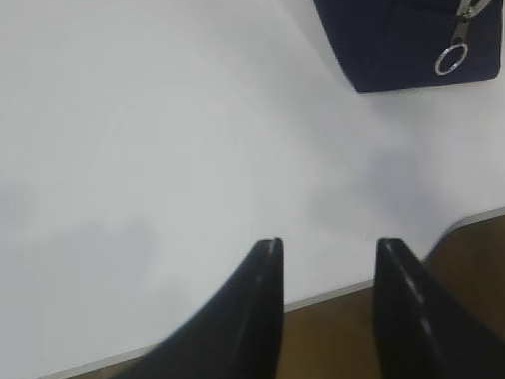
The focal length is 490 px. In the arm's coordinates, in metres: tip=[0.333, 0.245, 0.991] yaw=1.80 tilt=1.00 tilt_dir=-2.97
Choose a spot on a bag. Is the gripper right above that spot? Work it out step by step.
Bag: pixel (399, 11)
Spot straight below the gripper: below the image
Error right in the image ~ 0.068 m
Error up in the image ~ 0.258 m
Image right, in the arm's axes = (cos(yaw), sin(yaw)) = (cos(1.80), sin(1.80)) = (-0.227, 0.974)
Image up, in the arm's axes = (-sin(yaw), cos(yaw)) = (-0.974, -0.227)
Move = error right * image right + error up * image up = 0.068 * (-0.227, 0.974) + 0.258 * (-0.974, -0.227) = (-0.267, 0.008) m
Goal = tip + move = (0.333, 0.245) + (-0.267, 0.008) = (0.066, 0.253) m
Length of the move = sqrt((-0.267)**2 + 0.008**2) = 0.267 m
Lined up (within 0.02 m)? 0.267 >= 0.02, so no
